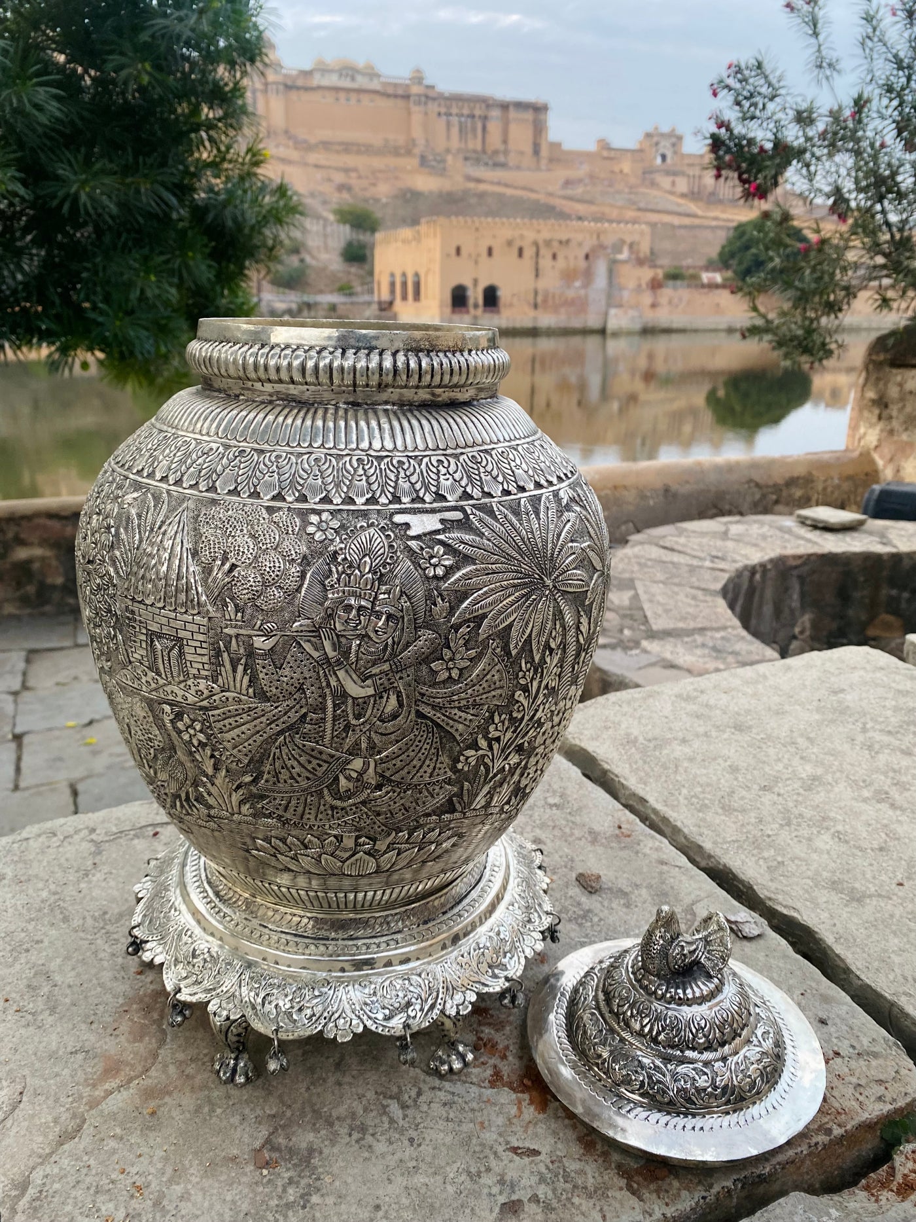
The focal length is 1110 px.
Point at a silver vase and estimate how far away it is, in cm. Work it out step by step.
Location: (339, 673)
Edge pixels: (339, 1034), (346, 325)
Span in pixels = sqrt((346 - 339)^2 + (1034 - 325)^2) = 709 px
True span: about 32.9 cm
Distance from the camera = focal length * true span / span in pixels = 1110 * 32.9 / 709 = 51.5 cm
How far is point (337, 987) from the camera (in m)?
0.569
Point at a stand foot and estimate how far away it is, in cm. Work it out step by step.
Location: (232, 1048)
Edge pixels: (225, 1010), (239, 1085)
Span in pixels = sqrt((239 - 225)^2 + (1085 - 1010)^2) = 76 px
True span: about 3.8 cm
Distance from the camera = focal length * true span / span in pixels = 1110 * 3.8 / 76 = 55.5 cm
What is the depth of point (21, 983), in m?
0.606
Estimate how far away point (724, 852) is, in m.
0.721
